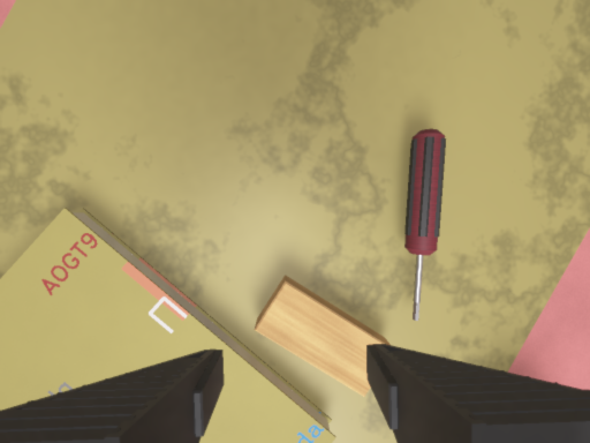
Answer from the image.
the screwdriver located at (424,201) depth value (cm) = 14.0
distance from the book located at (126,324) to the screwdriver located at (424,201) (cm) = 16.2
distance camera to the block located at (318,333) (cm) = 14.0
